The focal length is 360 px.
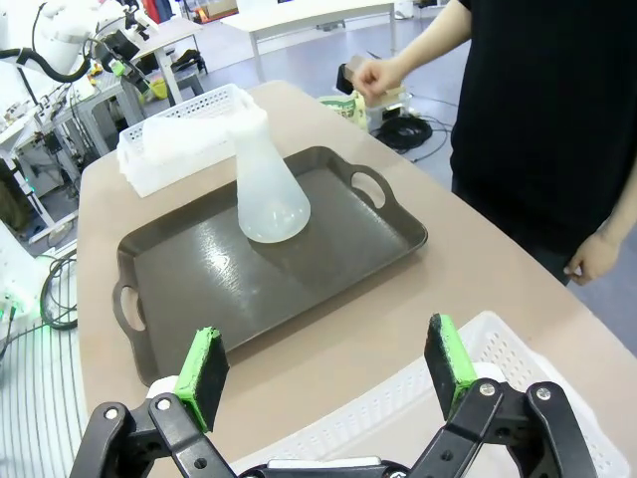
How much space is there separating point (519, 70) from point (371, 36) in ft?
14.148

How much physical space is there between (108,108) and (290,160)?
2574 mm

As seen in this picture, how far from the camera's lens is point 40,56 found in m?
0.547

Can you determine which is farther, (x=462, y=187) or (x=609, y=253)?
(x=462, y=187)

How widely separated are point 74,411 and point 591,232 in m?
0.978

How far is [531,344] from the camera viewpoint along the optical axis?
0.342 metres

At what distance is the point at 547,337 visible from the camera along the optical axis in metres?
0.343

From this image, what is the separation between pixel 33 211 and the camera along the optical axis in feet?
7.528

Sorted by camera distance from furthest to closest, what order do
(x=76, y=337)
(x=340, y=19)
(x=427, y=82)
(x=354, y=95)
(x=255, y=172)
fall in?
(x=427, y=82) > (x=354, y=95) > (x=340, y=19) > (x=76, y=337) > (x=255, y=172)

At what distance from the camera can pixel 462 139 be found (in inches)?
23.65

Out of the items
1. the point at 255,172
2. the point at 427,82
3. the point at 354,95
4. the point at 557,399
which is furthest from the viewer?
the point at 427,82

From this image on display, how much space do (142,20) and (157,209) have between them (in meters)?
0.423

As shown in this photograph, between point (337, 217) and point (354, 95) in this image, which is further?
point (354, 95)

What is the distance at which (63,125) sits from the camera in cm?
186.5

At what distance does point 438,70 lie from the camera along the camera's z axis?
285.1 cm

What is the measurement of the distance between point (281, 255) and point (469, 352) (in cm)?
26.9

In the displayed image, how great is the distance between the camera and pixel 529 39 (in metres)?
0.371

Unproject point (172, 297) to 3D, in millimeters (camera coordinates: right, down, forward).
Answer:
(-198, 66, 458)

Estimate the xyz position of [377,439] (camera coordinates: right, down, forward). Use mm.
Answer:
(55, 182, 307)

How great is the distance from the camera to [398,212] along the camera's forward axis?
1.560ft

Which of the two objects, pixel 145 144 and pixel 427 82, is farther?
pixel 427 82

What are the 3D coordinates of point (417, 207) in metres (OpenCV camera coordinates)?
(0.142, -0.059, 0.509)

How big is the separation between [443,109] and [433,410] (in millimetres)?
2459
